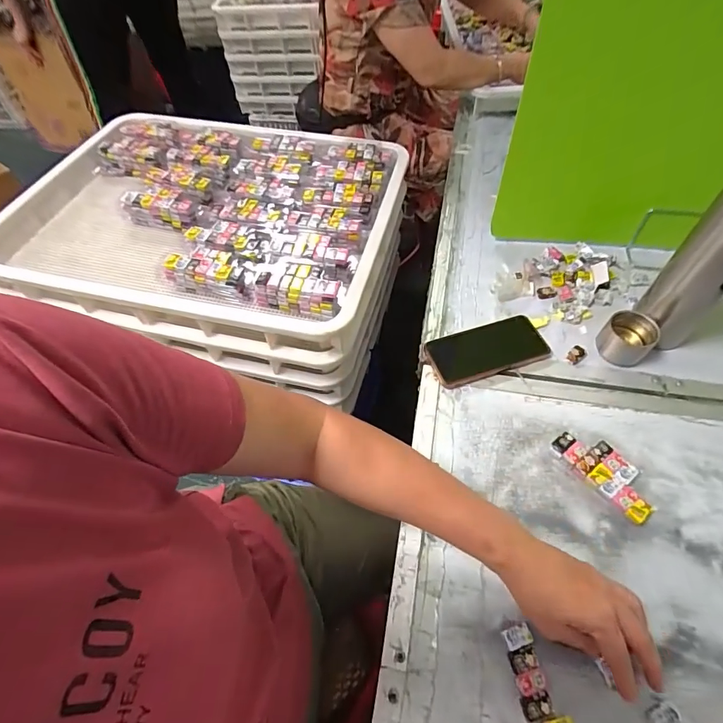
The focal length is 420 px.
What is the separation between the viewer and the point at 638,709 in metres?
0.373

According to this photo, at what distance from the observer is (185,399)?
0.271m

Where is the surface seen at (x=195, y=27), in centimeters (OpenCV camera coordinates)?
(-61.3, -123.3, 153.9)

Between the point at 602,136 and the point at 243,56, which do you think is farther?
the point at 243,56

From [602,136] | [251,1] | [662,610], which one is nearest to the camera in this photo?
[662,610]

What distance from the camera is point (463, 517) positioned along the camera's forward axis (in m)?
0.382

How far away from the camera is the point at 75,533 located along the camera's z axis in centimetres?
19.7

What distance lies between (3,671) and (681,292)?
2.204 ft

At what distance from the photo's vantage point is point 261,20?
1154 mm

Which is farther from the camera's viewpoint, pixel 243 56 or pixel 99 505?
pixel 243 56

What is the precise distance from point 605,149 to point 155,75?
159.1 centimetres

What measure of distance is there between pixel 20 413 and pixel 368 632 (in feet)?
1.759

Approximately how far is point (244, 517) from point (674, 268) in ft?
1.954

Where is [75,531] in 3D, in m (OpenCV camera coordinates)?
(-0.135, 0.080, 0.197)

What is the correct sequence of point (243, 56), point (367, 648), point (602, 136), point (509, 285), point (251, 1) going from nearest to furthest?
point (367, 648) < point (509, 285) < point (602, 136) < point (251, 1) < point (243, 56)

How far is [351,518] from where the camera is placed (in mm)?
571

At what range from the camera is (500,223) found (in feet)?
3.708

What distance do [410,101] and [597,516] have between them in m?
1.006

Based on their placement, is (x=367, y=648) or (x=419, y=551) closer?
(x=419, y=551)

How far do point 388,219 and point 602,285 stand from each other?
35.1cm

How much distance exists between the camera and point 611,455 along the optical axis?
490 millimetres

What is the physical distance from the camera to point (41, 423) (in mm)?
192

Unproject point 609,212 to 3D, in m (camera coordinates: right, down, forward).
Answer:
(0.607, -0.364, 1.019)
